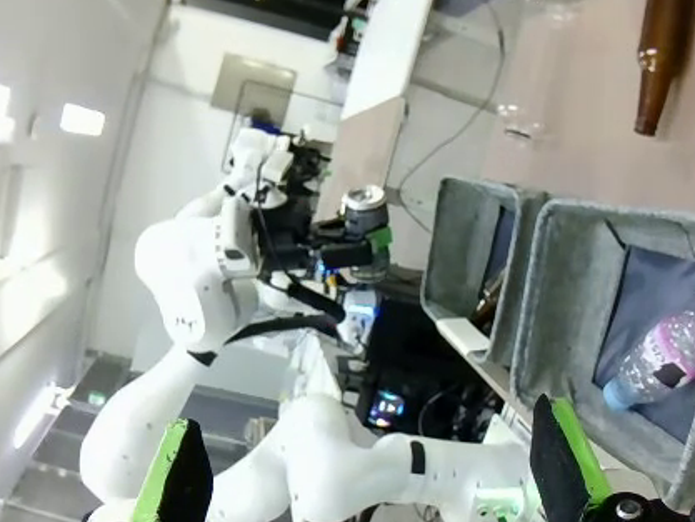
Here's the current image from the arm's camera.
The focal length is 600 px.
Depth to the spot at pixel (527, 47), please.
100 centimeters.

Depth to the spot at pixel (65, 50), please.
365 centimeters.

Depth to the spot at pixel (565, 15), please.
87 centimeters.

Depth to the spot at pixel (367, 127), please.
233 centimeters.

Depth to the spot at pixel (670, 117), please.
59 centimeters.

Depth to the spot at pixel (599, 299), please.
63 centimeters.

